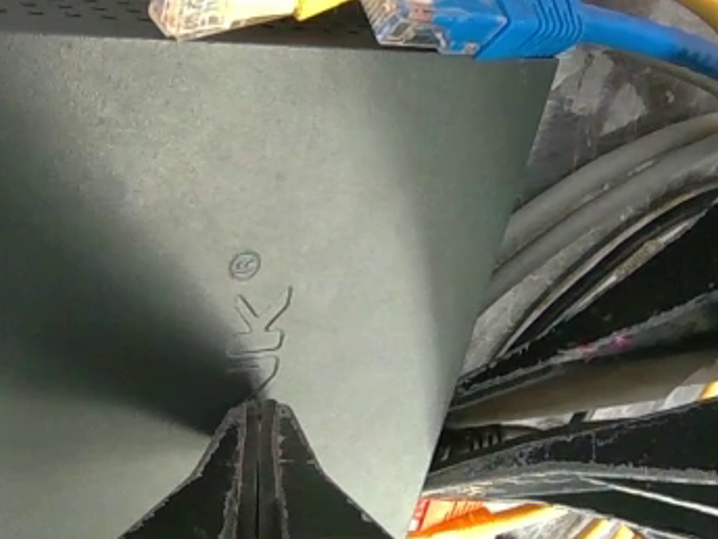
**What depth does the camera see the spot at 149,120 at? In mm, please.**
112 mm

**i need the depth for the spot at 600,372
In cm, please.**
17.9 cm

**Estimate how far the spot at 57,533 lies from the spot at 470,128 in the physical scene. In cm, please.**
10.1 cm

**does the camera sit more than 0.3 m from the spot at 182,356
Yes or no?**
No

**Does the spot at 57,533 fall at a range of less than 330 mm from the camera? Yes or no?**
Yes

